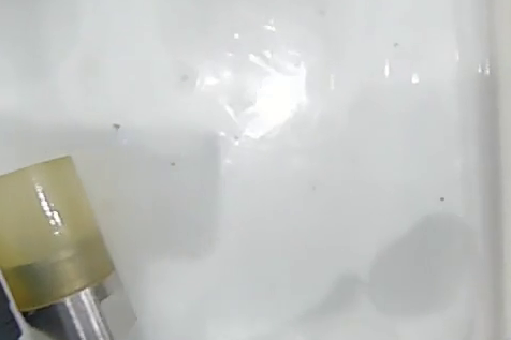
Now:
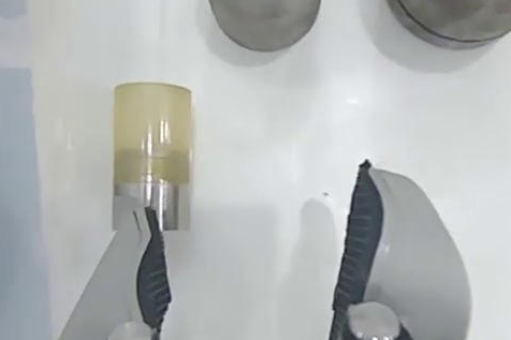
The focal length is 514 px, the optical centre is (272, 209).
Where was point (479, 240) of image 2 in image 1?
[320, 158]
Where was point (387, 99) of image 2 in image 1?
out of view
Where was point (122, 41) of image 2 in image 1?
out of view
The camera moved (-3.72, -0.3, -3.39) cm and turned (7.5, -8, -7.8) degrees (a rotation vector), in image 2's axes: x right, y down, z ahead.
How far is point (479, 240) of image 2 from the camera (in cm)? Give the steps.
Match in image 1: (320, 158)
Lens distortion: small
With the camera's turn undone = (320, 158) rotated by (-7.5, 8, 7.8) degrees = (395, 237)
Parallax in x = 395 - 479 = -84 px
Pixels from centre = 395 - 272 = 123 px
Depth = (focal length * move right - pixels from centre * move ahead) / parallax = (514 * (-3.72) - 123 * (-3.39)) / (-84) = (-1912.08 - (-416.97)) / (-84) = -1495.11 / (-84) = 17.8 cm
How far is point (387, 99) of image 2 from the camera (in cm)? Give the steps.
Match in image 1: out of view, so can't triangulate
Depth by eye ~ 17.3 cm
